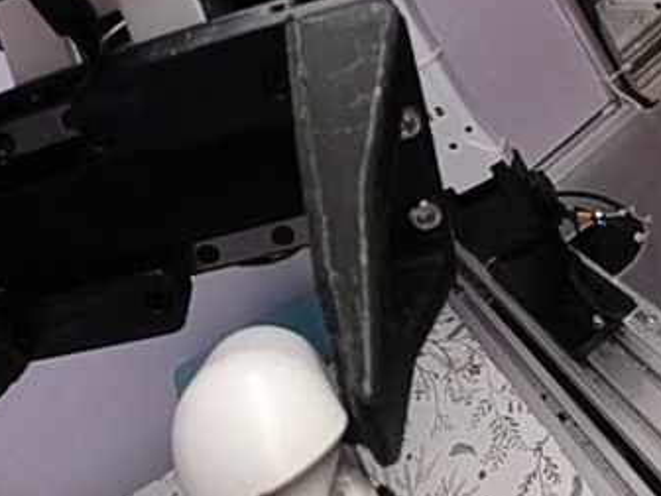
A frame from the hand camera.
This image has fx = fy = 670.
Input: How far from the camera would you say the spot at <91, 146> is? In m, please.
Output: 0.137 metres
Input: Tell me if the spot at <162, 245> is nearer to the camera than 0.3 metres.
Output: Yes
